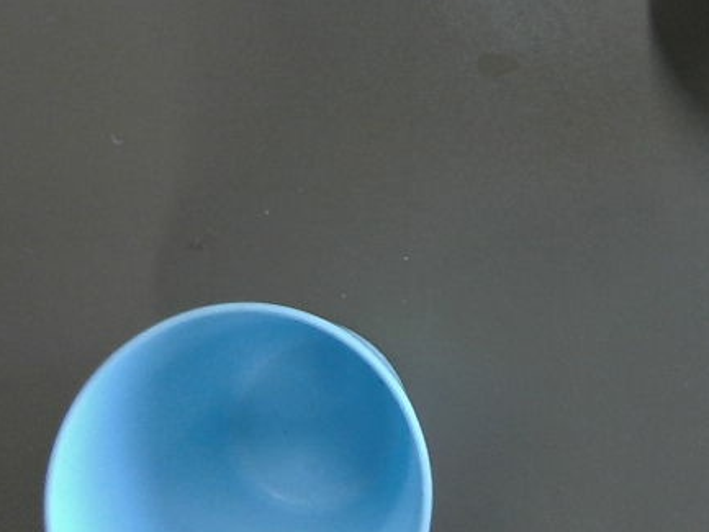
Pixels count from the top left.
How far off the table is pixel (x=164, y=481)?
3.8 cm.

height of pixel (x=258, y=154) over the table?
0.0 cm.

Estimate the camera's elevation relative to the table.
24.4 cm.

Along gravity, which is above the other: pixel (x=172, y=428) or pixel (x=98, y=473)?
Pixel (x=98, y=473).

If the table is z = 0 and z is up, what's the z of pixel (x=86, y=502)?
7.4 cm.

